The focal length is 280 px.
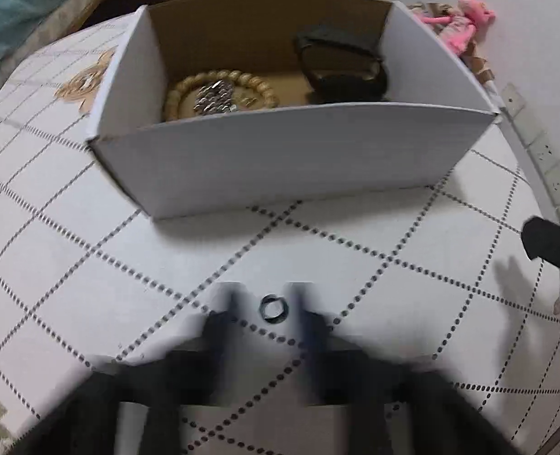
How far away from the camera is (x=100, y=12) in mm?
1100

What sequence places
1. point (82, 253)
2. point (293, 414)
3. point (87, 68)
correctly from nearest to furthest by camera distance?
point (293, 414), point (82, 253), point (87, 68)

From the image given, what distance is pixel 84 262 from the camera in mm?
129

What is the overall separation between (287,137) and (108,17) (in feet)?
6.012

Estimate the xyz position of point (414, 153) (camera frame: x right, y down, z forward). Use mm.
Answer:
(66, -36, 123)

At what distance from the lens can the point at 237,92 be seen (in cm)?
17.9

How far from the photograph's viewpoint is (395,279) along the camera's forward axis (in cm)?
13.9

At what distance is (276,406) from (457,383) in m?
0.103

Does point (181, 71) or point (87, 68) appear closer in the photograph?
point (181, 71)

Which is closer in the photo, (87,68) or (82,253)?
(82,253)

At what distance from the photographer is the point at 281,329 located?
0.413 ft

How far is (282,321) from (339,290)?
32 mm

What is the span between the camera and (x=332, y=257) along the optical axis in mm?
141

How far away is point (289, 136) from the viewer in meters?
0.097

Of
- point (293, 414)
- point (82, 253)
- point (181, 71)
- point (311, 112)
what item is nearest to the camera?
point (311, 112)

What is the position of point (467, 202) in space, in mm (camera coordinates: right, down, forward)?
(130, -16, 161)

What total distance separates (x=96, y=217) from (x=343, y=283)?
0.472 feet

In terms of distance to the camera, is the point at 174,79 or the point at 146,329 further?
the point at 174,79

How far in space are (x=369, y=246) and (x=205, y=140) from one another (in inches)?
3.93

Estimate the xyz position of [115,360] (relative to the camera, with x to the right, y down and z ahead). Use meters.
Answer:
(-0.081, 0.068, 0.111)

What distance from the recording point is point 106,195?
146 mm

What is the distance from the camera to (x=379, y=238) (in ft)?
0.481

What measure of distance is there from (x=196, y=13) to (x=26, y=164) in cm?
17.6
